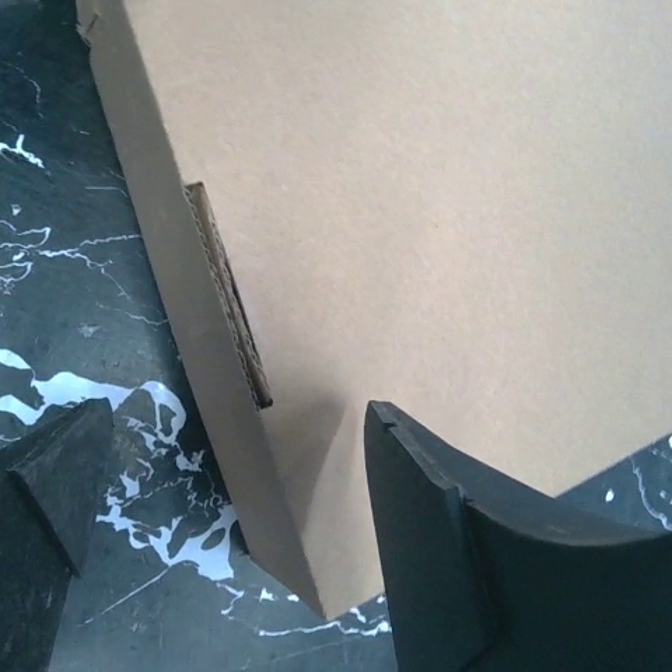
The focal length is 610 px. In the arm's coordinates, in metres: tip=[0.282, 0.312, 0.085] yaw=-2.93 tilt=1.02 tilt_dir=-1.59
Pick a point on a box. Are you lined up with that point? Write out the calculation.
Box: pixel (485, 202)
Spot straight below the gripper: (173, 412)
Error right in the image ≈ 0.078 m
Error up in the image ≈ 0.062 m
Image right, in the arm's axes = (cos(yaw), sin(yaw)) = (cos(-2.93), sin(-2.93)) = (-0.978, -0.210)
Image up, in the arm's axes = (-sin(yaw), cos(yaw)) = (0.210, -0.978)
Move = error right × image right + error up × image up = 0.078 × (-0.978, -0.210) + 0.062 × (0.210, -0.978) = (-0.063, -0.077) m
New position = tip + move = (0.282, 0.312) + (-0.063, -0.077) = (0.219, 0.235) m
Length of the move = √((-0.063)² + (-0.077)²) = 0.099 m
Lined up (within 0.02 m)? 0.099 ≥ 0.02, so no
